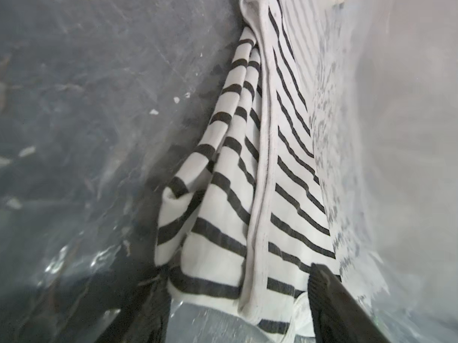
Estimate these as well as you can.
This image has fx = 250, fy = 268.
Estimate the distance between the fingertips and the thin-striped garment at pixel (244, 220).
Roughly 0.025 m.
